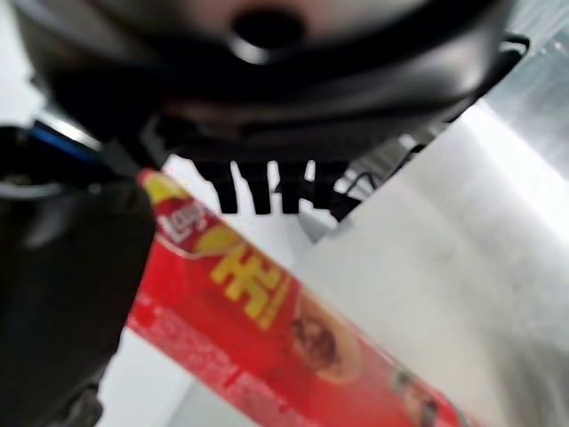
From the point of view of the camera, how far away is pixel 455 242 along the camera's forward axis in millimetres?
246

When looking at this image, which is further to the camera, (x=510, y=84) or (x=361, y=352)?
(x=510, y=84)

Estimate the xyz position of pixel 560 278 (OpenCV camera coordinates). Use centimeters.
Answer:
(15.8, 3.2, 15.1)

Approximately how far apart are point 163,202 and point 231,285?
4.8cm

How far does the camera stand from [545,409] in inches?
4.78

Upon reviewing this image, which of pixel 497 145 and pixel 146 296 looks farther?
pixel 497 145

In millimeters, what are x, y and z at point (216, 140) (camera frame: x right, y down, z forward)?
(-16, -20, 65)

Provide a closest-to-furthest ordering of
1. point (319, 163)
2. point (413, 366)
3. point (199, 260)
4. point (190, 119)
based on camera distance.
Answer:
point (190, 119), point (319, 163), point (199, 260), point (413, 366)

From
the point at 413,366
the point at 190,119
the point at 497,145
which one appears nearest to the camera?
the point at 190,119

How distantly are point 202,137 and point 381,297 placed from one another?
274 millimetres

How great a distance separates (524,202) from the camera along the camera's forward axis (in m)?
0.211

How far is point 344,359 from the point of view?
0.115m

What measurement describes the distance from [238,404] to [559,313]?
171 millimetres

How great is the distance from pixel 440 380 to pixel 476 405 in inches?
1.05

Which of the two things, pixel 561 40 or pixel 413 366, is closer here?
pixel 413 366

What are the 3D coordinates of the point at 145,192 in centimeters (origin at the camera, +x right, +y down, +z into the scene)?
(-3.2, -0.7, 6.3)

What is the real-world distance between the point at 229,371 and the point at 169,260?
0.163 feet

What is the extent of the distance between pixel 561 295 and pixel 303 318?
0.147m

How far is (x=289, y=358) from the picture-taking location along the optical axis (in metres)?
0.107

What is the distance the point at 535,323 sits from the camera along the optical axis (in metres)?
0.150

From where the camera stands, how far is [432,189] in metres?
0.338

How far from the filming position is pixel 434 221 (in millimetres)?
294

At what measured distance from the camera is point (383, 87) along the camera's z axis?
54mm
